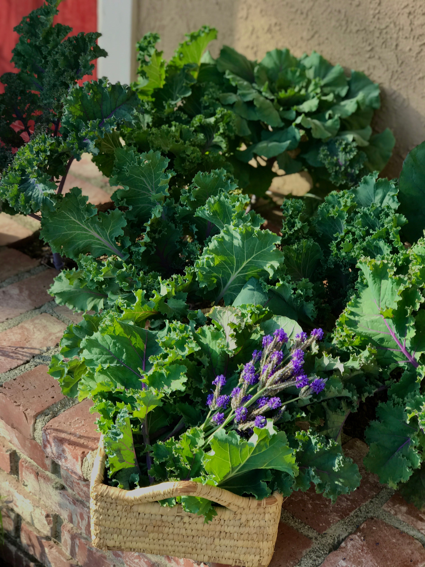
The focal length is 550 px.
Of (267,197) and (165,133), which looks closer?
(165,133)

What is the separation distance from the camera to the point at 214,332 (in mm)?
1284

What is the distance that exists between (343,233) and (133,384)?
2.49ft

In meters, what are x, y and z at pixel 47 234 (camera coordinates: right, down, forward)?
(-0.47, -0.14, 1.59)

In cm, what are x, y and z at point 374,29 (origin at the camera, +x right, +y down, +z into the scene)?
(70, -110, 240)

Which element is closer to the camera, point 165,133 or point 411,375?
point 411,375

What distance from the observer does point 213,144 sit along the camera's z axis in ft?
7.32

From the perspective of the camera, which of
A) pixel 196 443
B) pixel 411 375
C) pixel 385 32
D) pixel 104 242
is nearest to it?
pixel 196 443

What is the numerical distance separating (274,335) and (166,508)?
0.42 m

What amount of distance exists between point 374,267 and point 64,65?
46.1 inches

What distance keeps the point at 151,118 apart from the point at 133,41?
3.90ft

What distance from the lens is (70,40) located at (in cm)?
179

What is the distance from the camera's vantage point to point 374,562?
1.22 metres

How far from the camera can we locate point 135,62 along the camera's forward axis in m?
3.25

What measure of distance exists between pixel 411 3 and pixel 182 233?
4.80ft

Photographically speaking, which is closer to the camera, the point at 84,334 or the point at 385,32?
the point at 84,334

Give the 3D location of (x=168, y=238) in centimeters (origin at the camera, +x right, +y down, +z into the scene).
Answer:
(-13, -13, 166)

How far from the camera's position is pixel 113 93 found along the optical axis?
1.63m

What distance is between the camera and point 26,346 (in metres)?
1.73

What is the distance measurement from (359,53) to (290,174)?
62cm

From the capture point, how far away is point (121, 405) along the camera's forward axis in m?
1.20

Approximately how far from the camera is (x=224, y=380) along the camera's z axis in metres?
1.20

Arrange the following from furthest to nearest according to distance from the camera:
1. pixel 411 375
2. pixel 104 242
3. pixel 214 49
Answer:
pixel 214 49 > pixel 104 242 > pixel 411 375
